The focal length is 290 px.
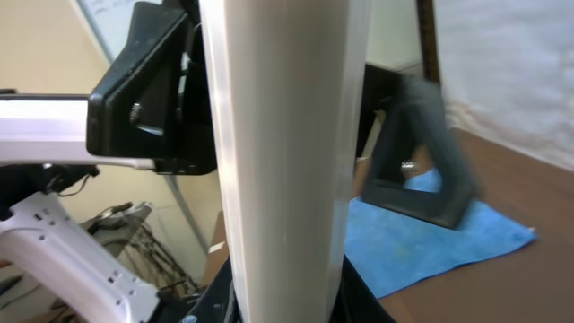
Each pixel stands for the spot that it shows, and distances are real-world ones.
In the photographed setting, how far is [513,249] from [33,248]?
0.65 m

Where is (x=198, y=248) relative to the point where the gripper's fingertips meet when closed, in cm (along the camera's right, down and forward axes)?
(-44.0, 40.0, 139.8)

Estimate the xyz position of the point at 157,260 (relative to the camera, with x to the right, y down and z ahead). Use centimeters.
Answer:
(-56.3, 42.8, 129.2)

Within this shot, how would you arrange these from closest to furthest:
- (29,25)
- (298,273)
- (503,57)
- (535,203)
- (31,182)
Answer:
(298,273)
(31,182)
(535,203)
(503,57)
(29,25)

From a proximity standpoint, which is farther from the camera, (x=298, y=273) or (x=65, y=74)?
(x=65, y=74)

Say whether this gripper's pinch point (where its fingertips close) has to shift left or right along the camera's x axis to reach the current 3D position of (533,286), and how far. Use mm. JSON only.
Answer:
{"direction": "right", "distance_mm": 346}

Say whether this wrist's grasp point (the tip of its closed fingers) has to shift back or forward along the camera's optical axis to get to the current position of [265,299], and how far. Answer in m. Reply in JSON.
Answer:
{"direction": "back", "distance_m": 0.037}

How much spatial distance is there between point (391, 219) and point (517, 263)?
226mm

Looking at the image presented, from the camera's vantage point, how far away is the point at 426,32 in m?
0.91

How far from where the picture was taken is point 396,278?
49.2cm

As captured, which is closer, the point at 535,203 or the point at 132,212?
the point at 535,203

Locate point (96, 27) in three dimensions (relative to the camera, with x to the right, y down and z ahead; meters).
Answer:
(-0.720, -0.521, 1.114)

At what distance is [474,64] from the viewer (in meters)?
0.74

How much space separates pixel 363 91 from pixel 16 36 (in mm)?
1452

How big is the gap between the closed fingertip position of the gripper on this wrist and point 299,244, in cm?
4.5

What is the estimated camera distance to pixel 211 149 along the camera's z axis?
160 millimetres

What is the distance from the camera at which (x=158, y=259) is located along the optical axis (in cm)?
129.7

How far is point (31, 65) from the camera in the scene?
1113 mm

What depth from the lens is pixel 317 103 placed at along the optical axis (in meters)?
0.05

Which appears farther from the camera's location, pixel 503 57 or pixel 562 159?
pixel 503 57

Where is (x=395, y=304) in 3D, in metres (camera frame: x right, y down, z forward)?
(0.171, 0.219, 0.453)

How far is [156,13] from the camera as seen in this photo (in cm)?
12.1

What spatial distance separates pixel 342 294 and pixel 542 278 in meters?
0.51

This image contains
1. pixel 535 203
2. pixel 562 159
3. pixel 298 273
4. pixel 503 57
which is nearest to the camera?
pixel 298 273

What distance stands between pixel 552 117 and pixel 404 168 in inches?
25.46

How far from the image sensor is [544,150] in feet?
2.04

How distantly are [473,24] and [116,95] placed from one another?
85.6 cm
